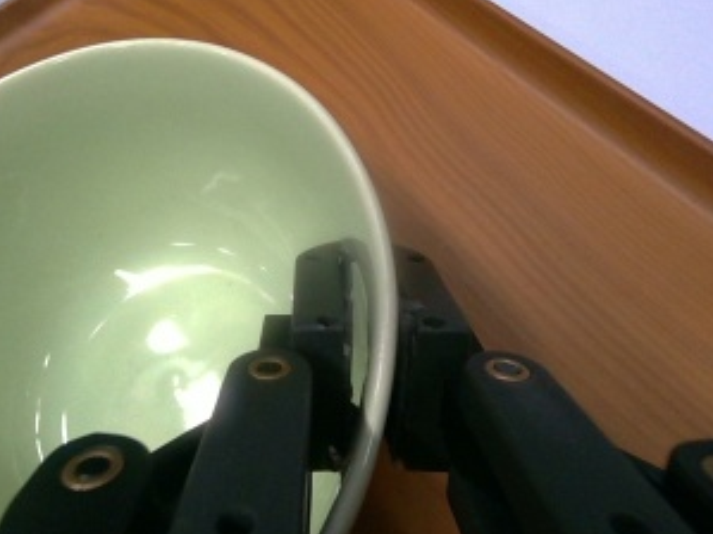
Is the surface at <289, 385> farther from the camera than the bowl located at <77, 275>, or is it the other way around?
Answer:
the bowl located at <77, 275>
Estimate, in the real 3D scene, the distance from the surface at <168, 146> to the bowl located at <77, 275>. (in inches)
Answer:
2.1 inches
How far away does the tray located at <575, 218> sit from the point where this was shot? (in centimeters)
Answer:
14.3 centimeters
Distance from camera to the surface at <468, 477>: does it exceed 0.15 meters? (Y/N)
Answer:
N
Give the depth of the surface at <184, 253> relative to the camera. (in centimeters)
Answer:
15.4 centimeters
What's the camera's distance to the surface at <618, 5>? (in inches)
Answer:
6.9 inches
